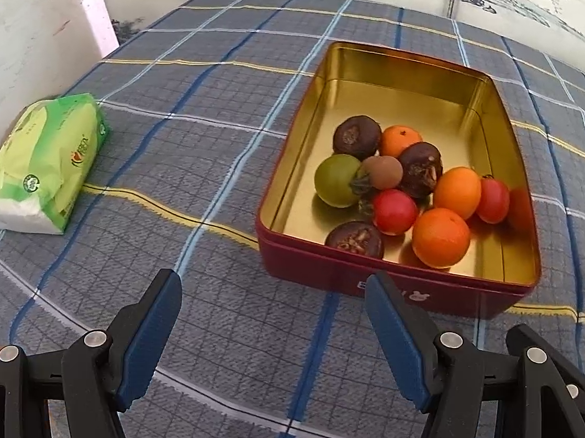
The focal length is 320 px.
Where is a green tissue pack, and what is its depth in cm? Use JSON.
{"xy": [43, 161], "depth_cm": 21.8}
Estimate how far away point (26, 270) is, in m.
0.20
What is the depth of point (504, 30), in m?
0.52
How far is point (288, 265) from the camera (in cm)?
18.2
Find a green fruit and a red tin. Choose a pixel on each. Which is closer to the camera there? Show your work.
Green fruit: at (337, 180), depth ≈ 21.0 cm
Red tin: at (323, 269), depth ≈ 17.1 cm
Compare the depths: 17.1 < 21.0
Answer: red tin
